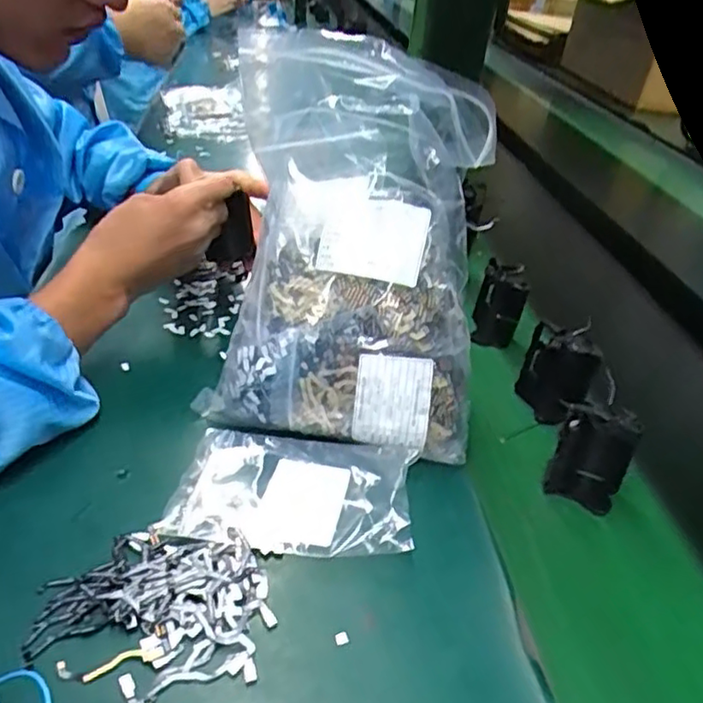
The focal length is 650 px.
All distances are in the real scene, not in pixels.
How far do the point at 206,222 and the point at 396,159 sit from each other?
15.1 cm

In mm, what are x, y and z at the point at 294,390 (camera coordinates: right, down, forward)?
(-37, 25, 425)

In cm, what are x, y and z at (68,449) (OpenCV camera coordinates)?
(-18.8, 6.5, 43.1)

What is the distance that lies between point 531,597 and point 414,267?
20.7 cm

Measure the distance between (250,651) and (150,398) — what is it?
224 mm

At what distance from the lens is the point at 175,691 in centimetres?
31.0

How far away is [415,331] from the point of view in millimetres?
415

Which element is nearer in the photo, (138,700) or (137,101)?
(138,700)

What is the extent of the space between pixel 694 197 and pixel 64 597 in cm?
120.9

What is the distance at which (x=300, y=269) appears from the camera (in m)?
0.420

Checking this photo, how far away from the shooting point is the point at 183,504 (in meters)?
0.394

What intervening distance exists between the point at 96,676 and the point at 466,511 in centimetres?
23.2

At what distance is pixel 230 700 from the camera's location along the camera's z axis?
0.308 m

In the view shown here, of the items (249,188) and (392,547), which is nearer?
(392,547)

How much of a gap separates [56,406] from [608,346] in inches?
33.13

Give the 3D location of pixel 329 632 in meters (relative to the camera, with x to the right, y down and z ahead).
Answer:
(-0.011, 0.147, 0.340)

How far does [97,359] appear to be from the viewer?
0.502 m

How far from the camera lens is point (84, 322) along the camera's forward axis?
0.473 metres

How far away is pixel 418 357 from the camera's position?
41.8 centimetres

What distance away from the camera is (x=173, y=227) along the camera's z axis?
0.484 metres

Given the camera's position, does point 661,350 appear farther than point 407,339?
Yes

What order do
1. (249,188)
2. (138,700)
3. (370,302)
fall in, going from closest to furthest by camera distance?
(138,700)
(370,302)
(249,188)

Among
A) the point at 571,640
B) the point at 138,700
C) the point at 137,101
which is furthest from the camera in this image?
the point at 137,101
